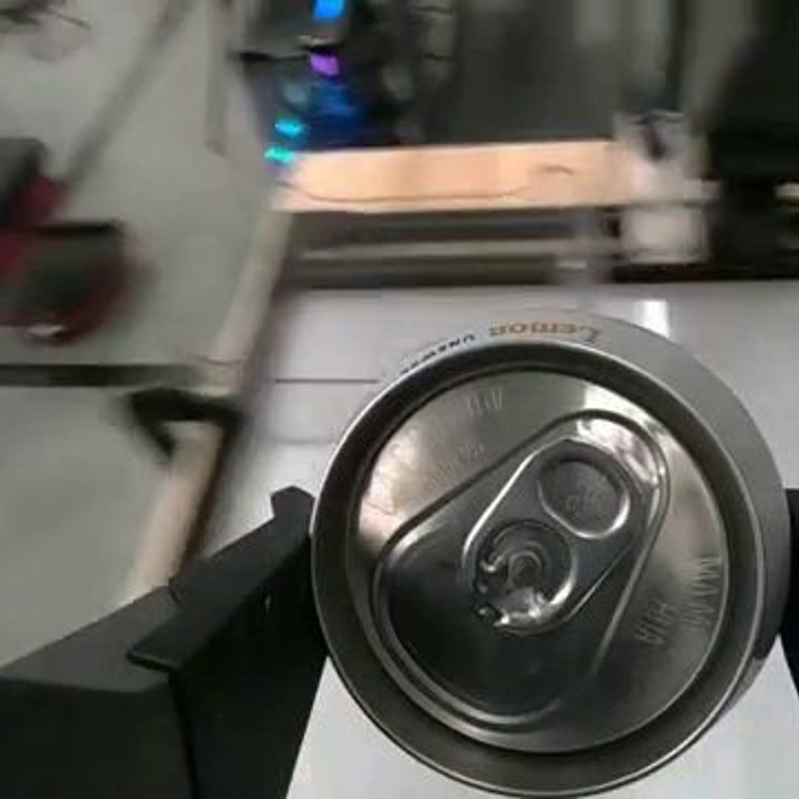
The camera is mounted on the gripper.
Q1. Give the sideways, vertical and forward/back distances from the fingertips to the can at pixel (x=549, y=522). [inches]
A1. 0.1 to the left, 0.5 up, 0.7 back

